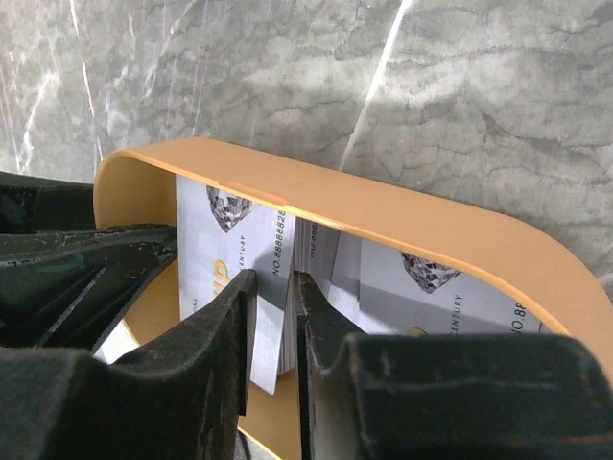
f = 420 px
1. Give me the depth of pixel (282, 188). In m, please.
The camera is 0.118 m from pixel (282, 188).
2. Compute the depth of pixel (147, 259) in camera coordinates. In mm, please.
I'd say 181 mm.
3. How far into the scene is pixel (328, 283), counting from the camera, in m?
It's about 0.152 m away.
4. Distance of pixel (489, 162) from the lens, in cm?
11.6 cm.
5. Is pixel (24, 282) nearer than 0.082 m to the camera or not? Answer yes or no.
No
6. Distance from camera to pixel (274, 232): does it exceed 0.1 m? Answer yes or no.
Yes
